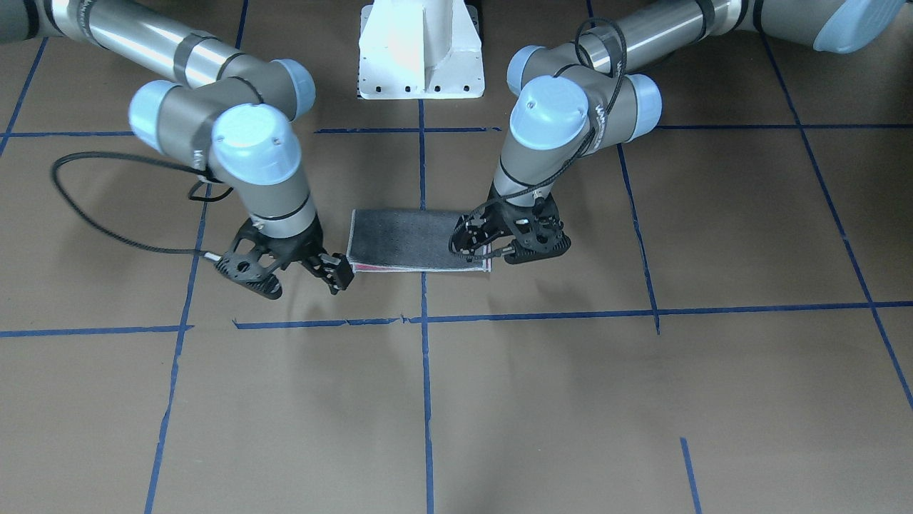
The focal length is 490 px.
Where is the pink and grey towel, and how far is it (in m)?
(380, 240), 0.883 m
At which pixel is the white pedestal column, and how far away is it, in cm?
(409, 49), 100.6 cm
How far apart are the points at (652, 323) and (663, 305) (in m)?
0.044
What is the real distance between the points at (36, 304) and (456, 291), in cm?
69.6
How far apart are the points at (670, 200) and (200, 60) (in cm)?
82.2
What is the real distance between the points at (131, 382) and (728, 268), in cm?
102.8
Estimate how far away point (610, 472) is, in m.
0.750
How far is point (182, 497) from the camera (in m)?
0.709
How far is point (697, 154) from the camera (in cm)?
100.5
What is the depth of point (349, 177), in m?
0.945
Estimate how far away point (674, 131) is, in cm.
101.8
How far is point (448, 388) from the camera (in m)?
0.785
